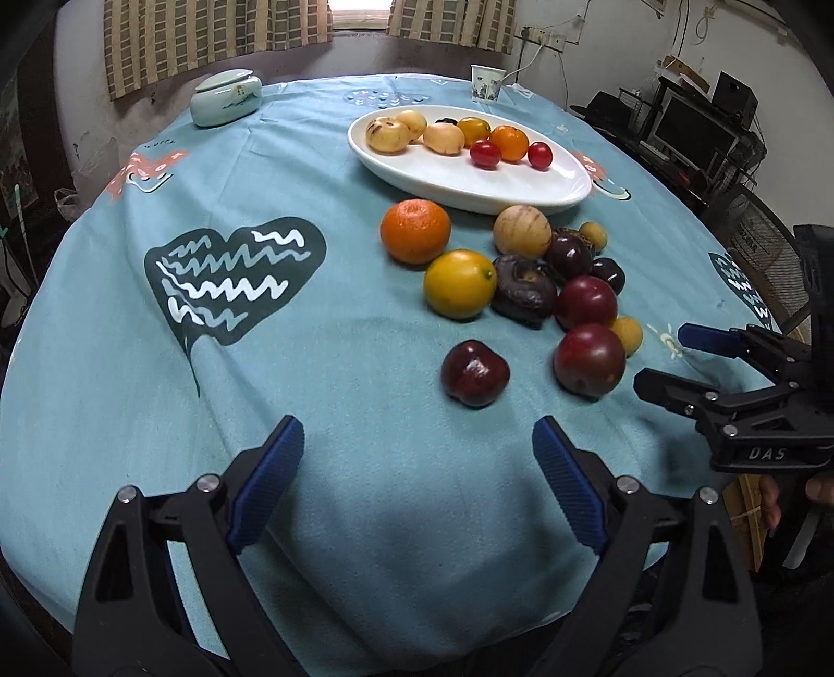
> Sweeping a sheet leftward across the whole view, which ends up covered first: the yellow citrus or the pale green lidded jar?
the yellow citrus
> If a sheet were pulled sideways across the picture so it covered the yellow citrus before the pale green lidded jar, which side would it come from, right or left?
right
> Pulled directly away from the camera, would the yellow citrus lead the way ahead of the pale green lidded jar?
no
